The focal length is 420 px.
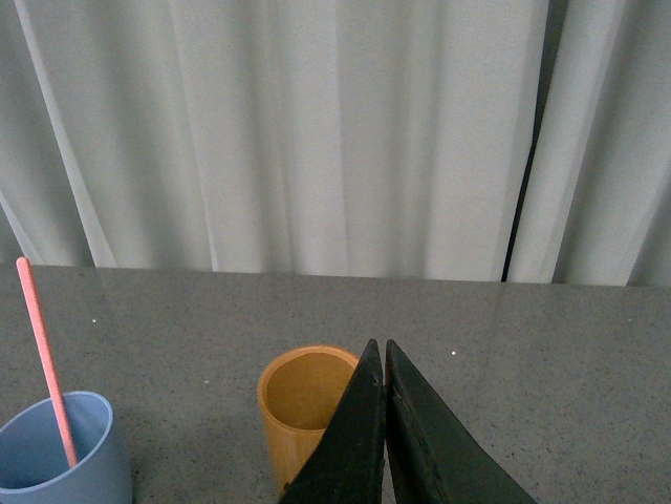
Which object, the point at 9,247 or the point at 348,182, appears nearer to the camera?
the point at 348,182

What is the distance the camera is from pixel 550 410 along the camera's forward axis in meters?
0.42

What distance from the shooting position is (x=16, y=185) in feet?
2.05

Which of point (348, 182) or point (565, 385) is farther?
point (348, 182)

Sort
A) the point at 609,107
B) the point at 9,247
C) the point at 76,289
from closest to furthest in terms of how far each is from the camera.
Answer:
the point at 609,107
the point at 76,289
the point at 9,247

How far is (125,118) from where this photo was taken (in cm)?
57.5

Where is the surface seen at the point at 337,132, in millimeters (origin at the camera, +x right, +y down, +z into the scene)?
(1, -161, 540)

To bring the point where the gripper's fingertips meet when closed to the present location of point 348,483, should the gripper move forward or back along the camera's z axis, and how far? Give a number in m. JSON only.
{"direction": "back", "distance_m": 0.041}

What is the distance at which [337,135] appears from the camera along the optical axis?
54.2 cm

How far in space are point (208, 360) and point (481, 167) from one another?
1.385 feet

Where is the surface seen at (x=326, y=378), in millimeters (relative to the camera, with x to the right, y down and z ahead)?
(-8, 95, 328)

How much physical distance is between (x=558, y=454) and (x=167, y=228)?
620 mm

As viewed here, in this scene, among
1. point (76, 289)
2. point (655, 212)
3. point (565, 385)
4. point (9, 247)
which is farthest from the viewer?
point (9, 247)

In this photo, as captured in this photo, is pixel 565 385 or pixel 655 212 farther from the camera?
pixel 655 212

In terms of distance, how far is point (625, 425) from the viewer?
16.01 inches

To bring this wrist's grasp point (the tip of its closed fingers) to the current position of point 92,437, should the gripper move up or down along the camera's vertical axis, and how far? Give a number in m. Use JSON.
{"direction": "down", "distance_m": 0.120}

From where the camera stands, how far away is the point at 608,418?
1.359ft

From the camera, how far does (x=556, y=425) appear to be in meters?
0.41

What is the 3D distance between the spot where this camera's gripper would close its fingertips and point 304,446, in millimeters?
190

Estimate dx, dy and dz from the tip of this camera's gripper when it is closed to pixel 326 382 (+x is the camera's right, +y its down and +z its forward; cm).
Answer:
(-1.5, 7.6, 22.9)

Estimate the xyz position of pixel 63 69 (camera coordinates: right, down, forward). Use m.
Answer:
(-0.341, -0.235, 0.517)

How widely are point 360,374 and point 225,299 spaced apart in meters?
0.55

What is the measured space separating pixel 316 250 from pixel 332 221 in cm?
6.0

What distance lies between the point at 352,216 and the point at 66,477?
0.44 metres

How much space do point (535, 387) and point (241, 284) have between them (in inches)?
16.58

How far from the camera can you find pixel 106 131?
571mm

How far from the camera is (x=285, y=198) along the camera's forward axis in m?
0.64
